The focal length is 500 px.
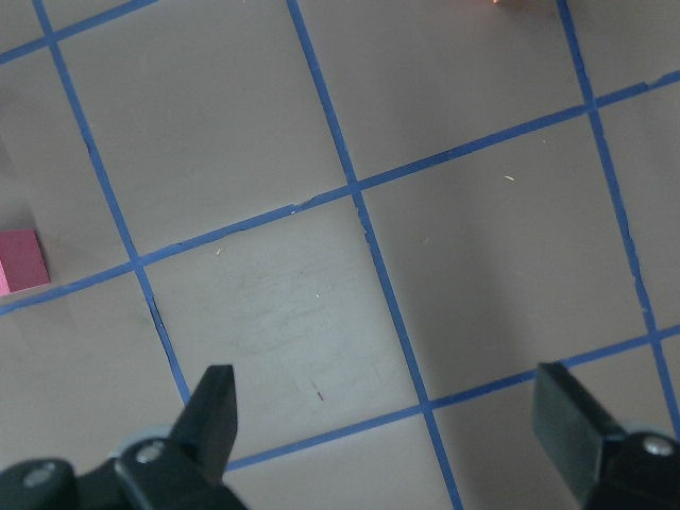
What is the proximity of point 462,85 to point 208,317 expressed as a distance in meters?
0.34

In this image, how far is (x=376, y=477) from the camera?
1.740ft

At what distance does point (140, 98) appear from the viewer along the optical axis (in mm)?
494

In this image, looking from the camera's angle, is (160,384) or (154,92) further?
(160,384)

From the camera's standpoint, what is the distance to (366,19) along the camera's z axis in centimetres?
47.5

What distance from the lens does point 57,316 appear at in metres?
0.53

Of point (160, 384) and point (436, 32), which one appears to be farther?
point (160, 384)

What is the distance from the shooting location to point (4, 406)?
540mm

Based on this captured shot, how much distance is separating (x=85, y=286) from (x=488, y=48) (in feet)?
1.55

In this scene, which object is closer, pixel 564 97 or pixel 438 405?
pixel 564 97

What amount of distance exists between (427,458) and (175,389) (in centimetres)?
27.7

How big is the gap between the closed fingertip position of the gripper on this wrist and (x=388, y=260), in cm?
34.6

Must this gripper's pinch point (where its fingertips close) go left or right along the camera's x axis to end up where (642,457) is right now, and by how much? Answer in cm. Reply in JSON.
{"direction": "right", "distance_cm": 4.5}

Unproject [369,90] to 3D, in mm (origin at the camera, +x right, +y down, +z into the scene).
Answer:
(20, -158, 483)

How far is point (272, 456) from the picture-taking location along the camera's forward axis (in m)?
0.53

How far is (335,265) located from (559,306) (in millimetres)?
230

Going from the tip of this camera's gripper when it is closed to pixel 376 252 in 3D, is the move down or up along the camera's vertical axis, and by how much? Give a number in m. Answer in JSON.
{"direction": "up", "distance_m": 0.040}

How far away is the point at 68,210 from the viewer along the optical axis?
1.677ft

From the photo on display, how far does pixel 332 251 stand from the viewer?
1.654 ft

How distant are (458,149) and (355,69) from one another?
126 millimetres

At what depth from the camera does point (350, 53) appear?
0.48m

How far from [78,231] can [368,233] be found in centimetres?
30.0

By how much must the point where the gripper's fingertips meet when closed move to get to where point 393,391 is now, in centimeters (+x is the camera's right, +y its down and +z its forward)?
(3.5, 10.6, 35.9)

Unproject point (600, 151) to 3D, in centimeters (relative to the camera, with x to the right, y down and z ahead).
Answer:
(24.4, -9.9, 48.0)

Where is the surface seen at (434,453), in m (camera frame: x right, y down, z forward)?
(0.090, 0.211, 0.524)
